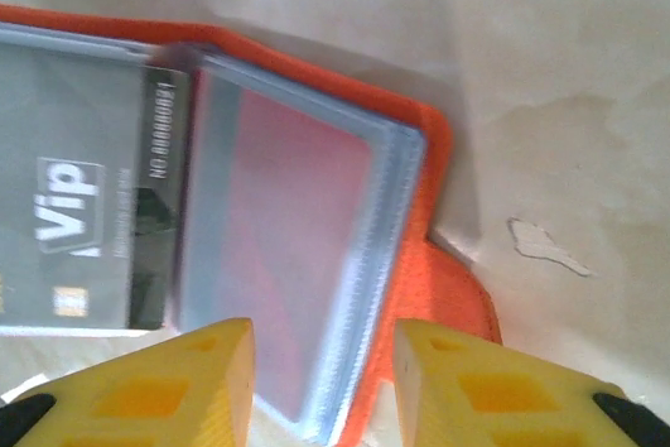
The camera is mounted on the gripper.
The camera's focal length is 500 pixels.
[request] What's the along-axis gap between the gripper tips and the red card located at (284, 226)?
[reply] 3.0 cm
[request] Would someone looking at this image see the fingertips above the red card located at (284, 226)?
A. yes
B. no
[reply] B. no
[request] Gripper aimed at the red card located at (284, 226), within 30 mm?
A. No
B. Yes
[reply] B. Yes
